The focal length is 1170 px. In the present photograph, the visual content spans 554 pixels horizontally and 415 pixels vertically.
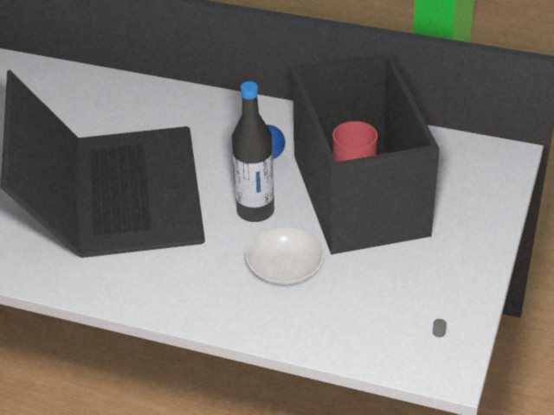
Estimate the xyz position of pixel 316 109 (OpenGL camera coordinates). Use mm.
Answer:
(79, 197, -2338)

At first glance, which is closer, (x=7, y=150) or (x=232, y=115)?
(x=7, y=150)

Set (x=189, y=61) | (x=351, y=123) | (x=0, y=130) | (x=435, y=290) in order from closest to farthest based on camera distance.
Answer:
1. (x=435, y=290)
2. (x=351, y=123)
3. (x=0, y=130)
4. (x=189, y=61)

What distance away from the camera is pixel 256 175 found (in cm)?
219.7

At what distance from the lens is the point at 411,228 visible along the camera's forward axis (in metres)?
2.207

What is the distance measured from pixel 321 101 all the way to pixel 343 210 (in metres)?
0.293

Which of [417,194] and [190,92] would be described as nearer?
[417,194]

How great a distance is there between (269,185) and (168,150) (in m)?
0.300

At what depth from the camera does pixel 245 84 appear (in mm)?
2107

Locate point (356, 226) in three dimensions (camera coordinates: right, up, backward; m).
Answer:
(0.148, -0.036, -2.171)

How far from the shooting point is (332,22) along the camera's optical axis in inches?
98.84

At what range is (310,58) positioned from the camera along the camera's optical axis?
8.453ft

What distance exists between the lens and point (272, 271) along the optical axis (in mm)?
2171

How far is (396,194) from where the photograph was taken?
2138 millimetres

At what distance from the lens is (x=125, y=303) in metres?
2.128

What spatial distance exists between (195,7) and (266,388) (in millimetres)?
904

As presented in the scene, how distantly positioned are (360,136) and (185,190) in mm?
372
